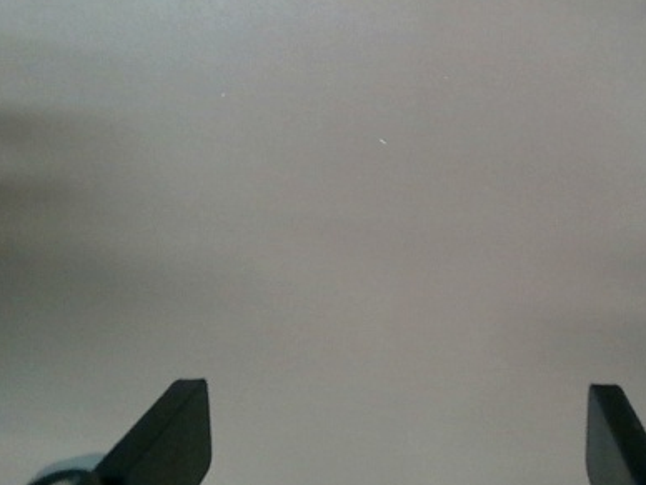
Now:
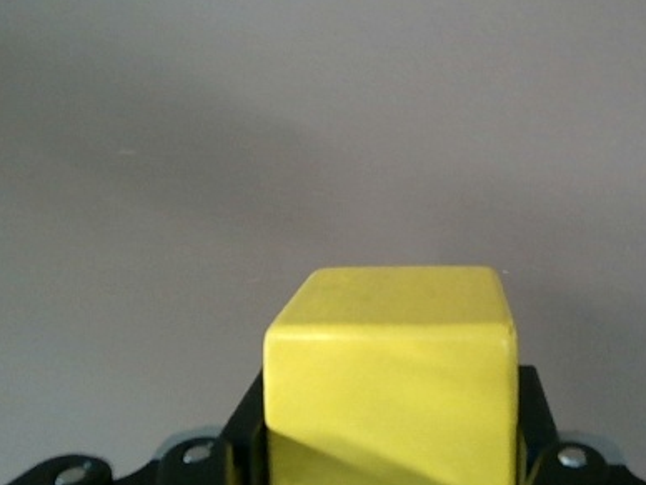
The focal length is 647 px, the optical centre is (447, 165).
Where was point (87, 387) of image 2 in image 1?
[245, 240]
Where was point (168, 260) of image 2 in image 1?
[265, 145]
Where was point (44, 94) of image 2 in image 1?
[169, 79]
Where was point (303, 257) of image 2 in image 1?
[335, 113]
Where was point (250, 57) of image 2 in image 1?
[269, 15]
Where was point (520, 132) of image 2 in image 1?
out of view
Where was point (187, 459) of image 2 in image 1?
on the gripper
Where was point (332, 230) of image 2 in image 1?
[345, 91]
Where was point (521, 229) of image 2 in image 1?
[442, 49]
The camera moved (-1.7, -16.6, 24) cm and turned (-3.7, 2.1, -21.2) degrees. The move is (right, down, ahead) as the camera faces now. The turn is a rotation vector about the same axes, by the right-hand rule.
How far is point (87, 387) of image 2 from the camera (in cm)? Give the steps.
In image 1: (245, 240)
Lens distortion: small
Corrected for the turn = (245, 240) rotated by (3.7, -2.1, 21.2) degrees = (214, 116)
Disparity in y = 116 − 387 = -271 px
Pixels from centre = 116 − 165 = -49 px
Depth = (focal length × move down − pixels from centre × move ahead) / disparity = (647 × (-16.6) − (-49) × 24) / (-271) = (-10740.2 − (-1176)) / (-271) = -9564.2 / (-271) = 35.3 cm
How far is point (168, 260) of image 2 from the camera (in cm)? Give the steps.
In image 1: (265, 145)
Lens distortion: small
Corrected for the turn = (265, 145) rotated by (3.7, -2.1, 21.2) degrees = (266, 33)
Disparity in y = 33 − 260 = -227 px
Pixels from centre = 33 − 165 = -132 px
Depth = (focal length × move down − pixels from centre × move ahead) / disparity = (647 × (-16.6) − (-132) × 24) / (-227) = (-10740.2 − (-3168)) / (-227) = -7572.2 / (-227) = 33.4 cm
